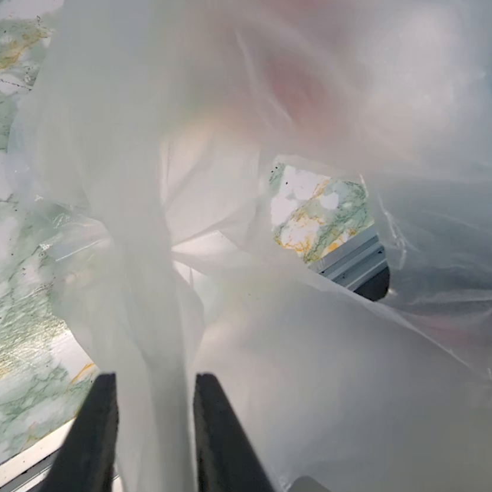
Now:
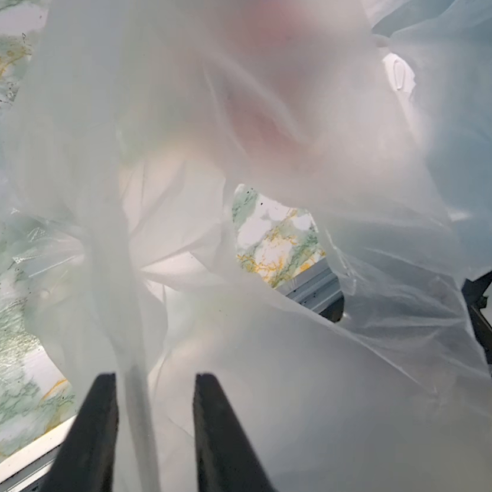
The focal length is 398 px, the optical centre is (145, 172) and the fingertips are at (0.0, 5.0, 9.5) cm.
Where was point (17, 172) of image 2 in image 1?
[38, 157]
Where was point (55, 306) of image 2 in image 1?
[81, 290]
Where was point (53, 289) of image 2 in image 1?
[79, 273]
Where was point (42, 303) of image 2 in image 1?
[67, 287]
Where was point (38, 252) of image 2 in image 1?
[64, 237]
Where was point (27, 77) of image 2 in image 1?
[45, 60]
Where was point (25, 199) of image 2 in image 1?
[47, 185]
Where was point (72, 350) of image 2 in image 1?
[101, 334]
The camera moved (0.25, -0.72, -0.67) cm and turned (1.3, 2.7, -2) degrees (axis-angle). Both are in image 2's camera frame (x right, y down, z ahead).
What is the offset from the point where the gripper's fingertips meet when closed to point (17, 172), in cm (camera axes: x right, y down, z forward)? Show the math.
Same point in image 1: (38, 157)
Lens distortion: small, but non-square pixels can throw off triangulation
Estimated depth: about 30.2 cm
Right of the camera = (x - centre x) * depth / focal length = (17 - 145) * 30.2 / 398 = -9.7 cm
Down from the camera = (y - centre y) * depth / focal length = (172 - 172) * 30.2 / 398 = 0.0 cm
From the fingertips = (right, down, depth) - fingertips = (-9.7, 0.0, 30.2) - (0.0, 5.0, 9.5) = (-9.7, -5.0, 20.7) cm
If I closed now, would that point be between the fingertips? no
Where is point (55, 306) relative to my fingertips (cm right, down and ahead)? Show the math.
Same point in image 1: (81, 290)
Lens distortion: small
With the camera's turn undone = (81, 290) rotated by (-1.3, -2.7, 2) degrees = (57, 298)
Parallax in y = 298 - 306 = -8 px, too small to triangulate
Estimated depth: about 31.5 cm
Right of the camera: about -7.2 cm
Down from the camera: about 10.0 cm
From the fingertips = (right, down, depth) - fingertips = (-7.2, 10.0, 31.5) - (0.0, 5.0, 9.5) = (-7.2, 5.0, 22.0) cm
If I closed now, would that point be between the fingertips? no
